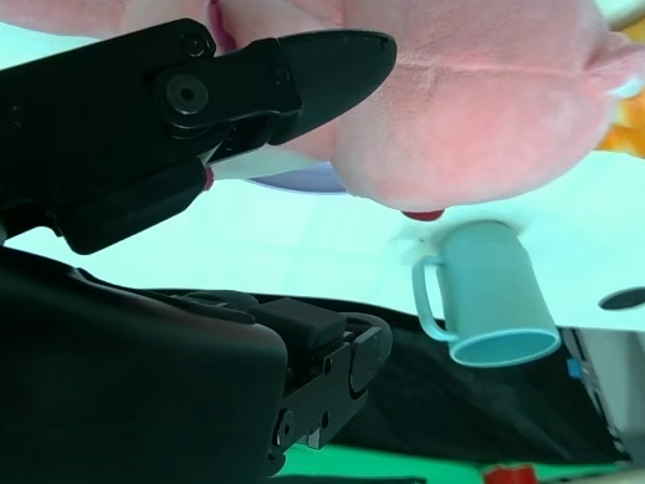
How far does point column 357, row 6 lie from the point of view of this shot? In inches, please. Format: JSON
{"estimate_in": 6.3}
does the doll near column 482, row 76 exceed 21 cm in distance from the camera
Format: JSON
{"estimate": false}
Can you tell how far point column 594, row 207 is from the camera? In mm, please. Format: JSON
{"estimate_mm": 380}
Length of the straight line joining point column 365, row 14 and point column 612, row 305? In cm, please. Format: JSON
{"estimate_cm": 50.2}
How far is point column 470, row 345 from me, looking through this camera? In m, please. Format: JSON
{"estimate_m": 0.378}
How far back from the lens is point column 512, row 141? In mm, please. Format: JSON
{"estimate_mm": 152}
